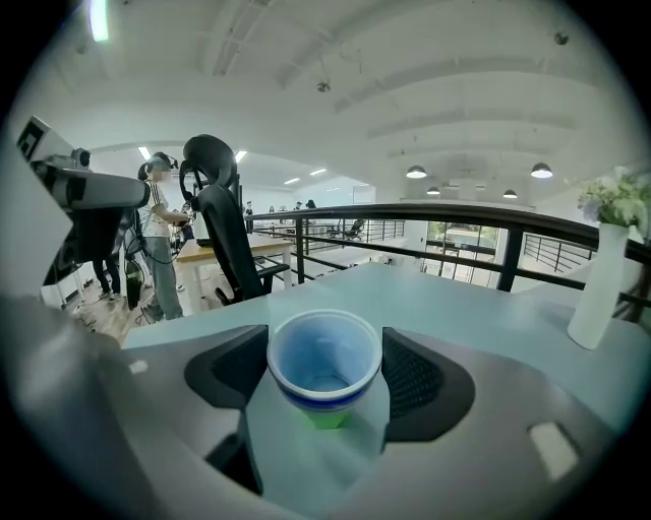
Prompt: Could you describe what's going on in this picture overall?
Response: A gripper with dark finger pads is positioned around a cup on a pale blue-green table, with a white vase of flowers off to the right. Behind the table are a dark railing, a black office chair and a person standing near a wooden desk. The room is large and white, with lamps hanging from the ceiling.

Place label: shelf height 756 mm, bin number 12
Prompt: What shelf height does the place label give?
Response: 756 mm

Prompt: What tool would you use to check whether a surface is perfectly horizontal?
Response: A spirit level

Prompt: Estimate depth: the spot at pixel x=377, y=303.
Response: About 1.1 feet from the camera.

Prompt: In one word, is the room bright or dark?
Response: Bright

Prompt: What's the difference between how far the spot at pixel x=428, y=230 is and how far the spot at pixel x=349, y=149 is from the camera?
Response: Looks like 8.3 feet.

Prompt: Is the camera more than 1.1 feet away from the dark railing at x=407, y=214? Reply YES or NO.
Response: YES

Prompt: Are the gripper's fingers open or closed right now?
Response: The gripper is open, with its fingers apart on either side of the cup.

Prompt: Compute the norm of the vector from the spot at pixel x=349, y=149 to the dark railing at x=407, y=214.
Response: It's about 13.0 feet.

